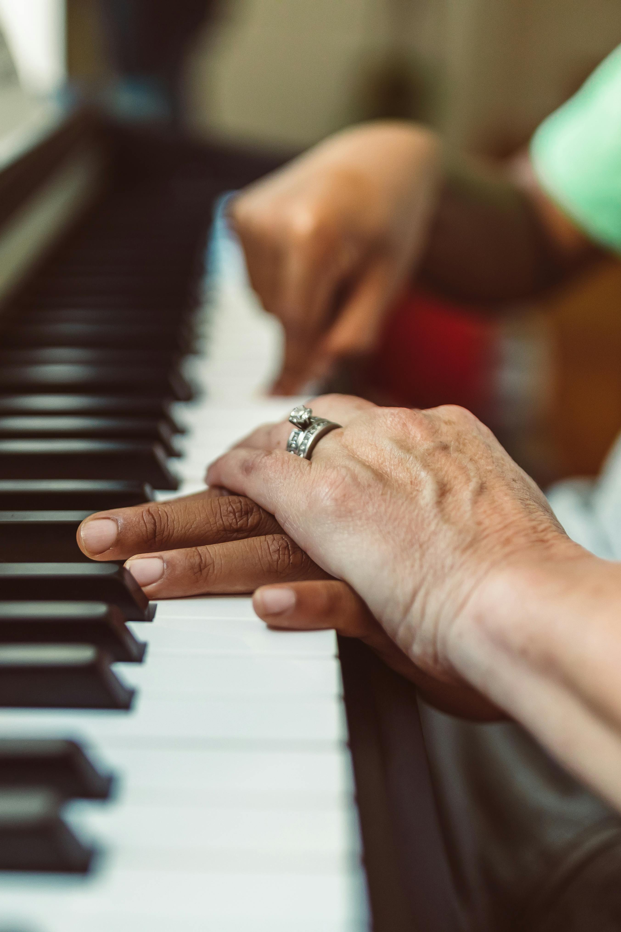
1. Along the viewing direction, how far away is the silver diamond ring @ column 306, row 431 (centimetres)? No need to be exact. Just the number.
30
